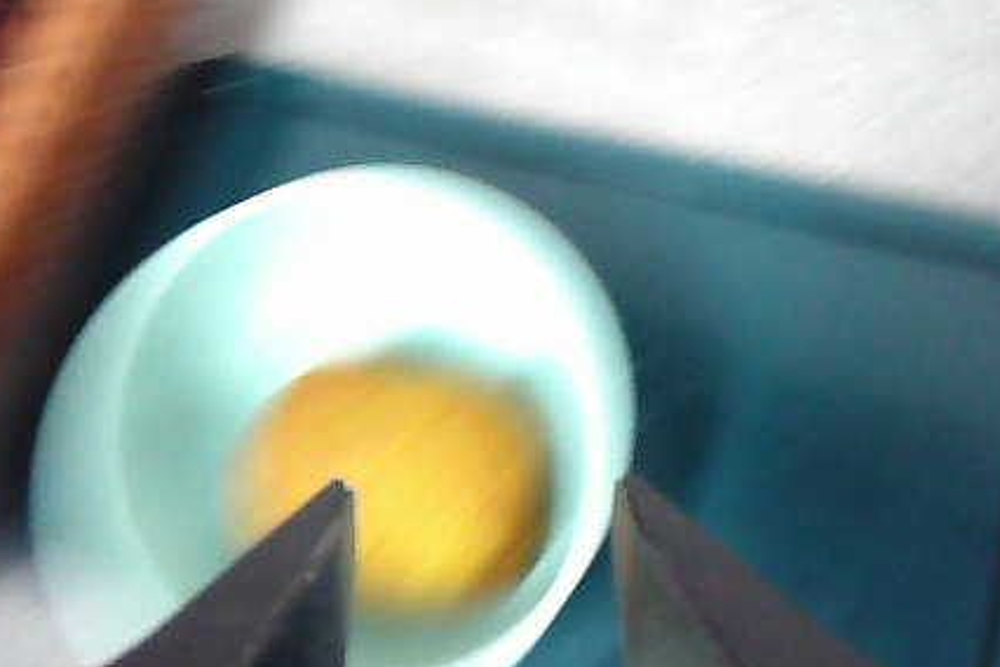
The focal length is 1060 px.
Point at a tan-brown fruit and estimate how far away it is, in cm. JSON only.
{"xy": [395, 482], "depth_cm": 23.0}
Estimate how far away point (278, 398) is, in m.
0.247
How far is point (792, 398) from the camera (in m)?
0.255
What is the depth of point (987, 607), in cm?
23.1
